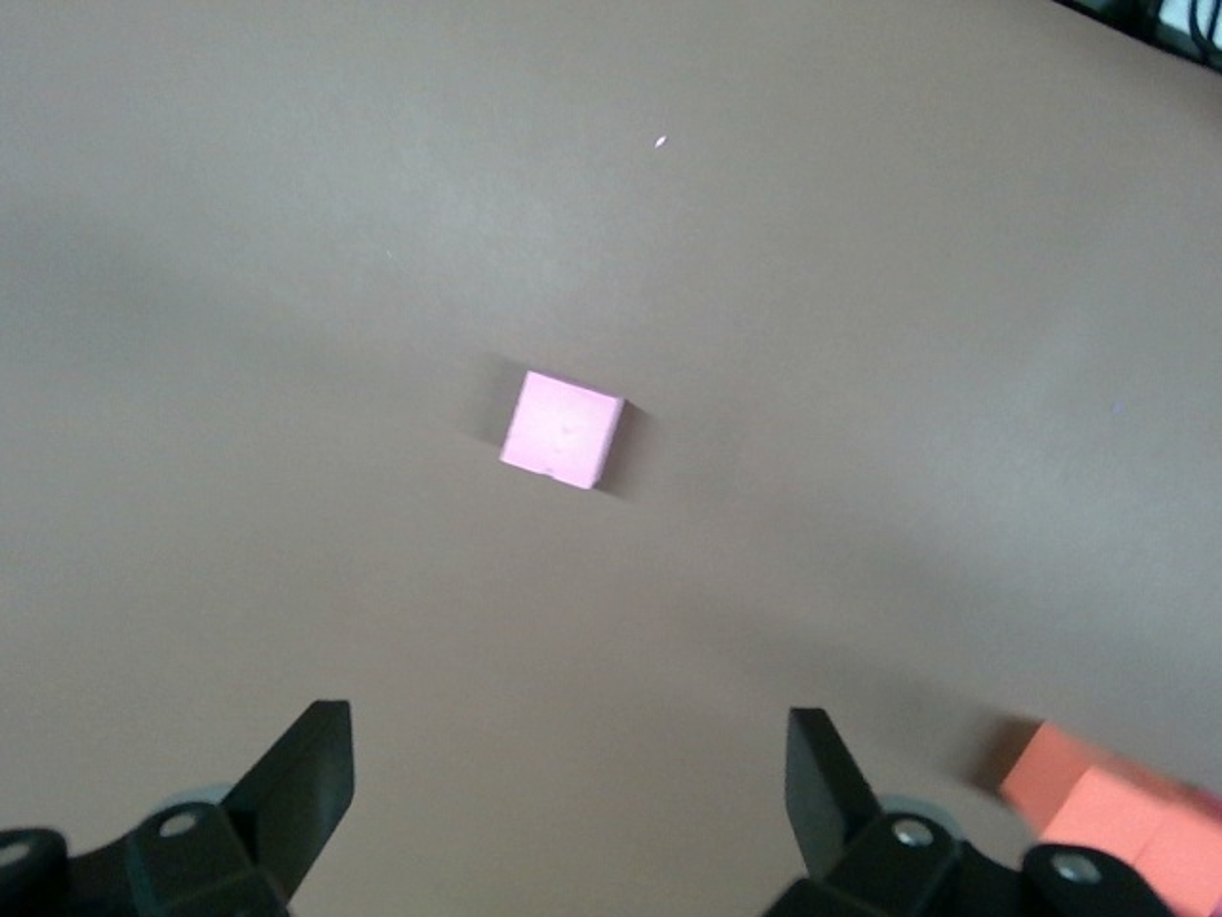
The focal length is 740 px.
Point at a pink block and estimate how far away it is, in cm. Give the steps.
Location: (562, 428)
Endpoints: (515, 415), (608, 445)
Apparent size = √((608 − 515)² + (445 − 415)²) = 98 px
True size ≈ 6.3 cm
Depth = focal length × true size / apparent size = 740 × 6.3 / 98 = 47.6 cm
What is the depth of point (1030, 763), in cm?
52.7
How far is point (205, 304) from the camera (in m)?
0.546
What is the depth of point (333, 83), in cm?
51.7
